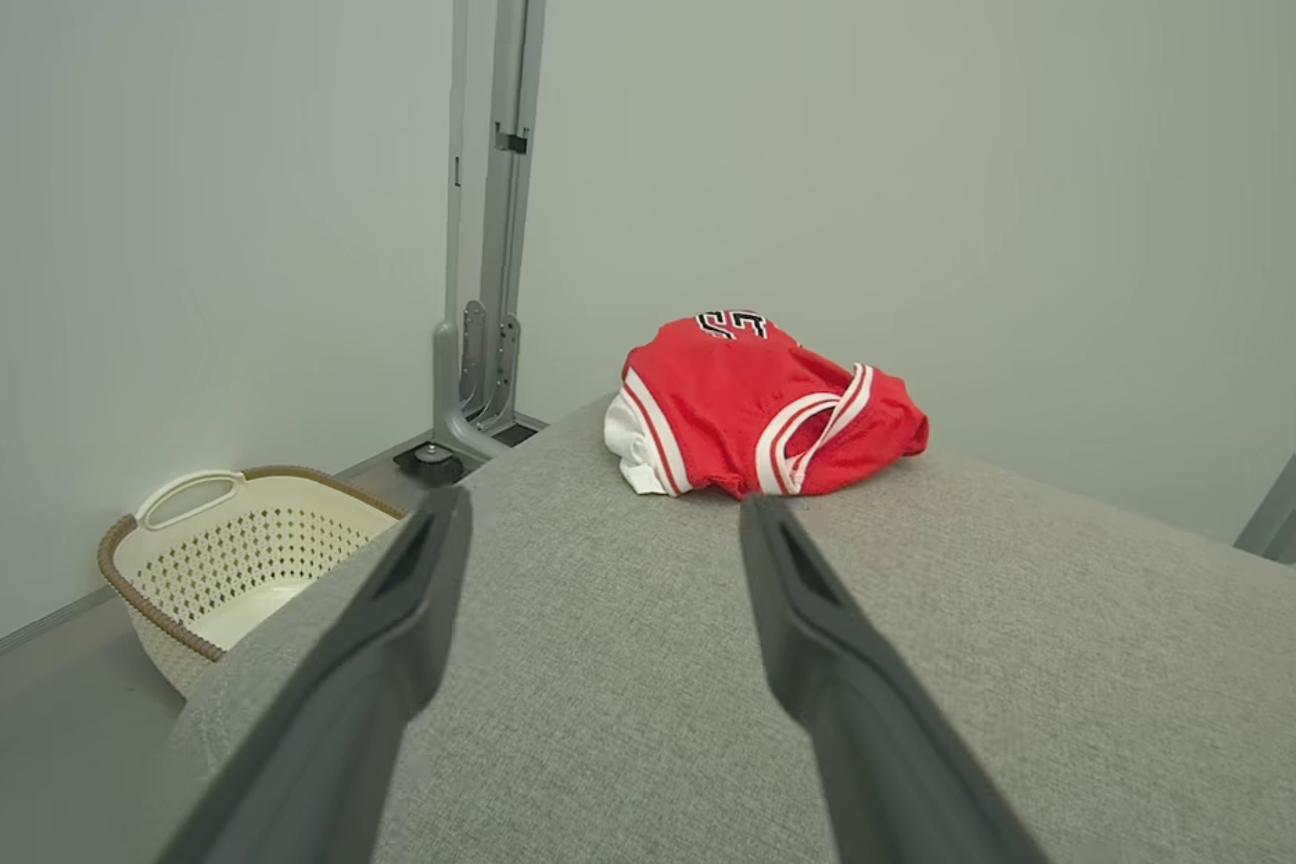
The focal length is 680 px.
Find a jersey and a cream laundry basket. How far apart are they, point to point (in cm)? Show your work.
Jersey: at (742, 413), depth ~ 40.7 cm
Cream laundry basket: at (205, 566), depth ~ 64.1 cm
Offset across the image ~ 46.9 cm
Depth offset = 64.1 - 40.7 = 23.4 cm
Straight-line distance = sqrt(offset across the image**2 + depth offset**2) = sqrt(46.9**2 + 23.4**2) = 52.4 cm
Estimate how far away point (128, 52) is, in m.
0.48
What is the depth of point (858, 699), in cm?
7.6
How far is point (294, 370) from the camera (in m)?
0.71
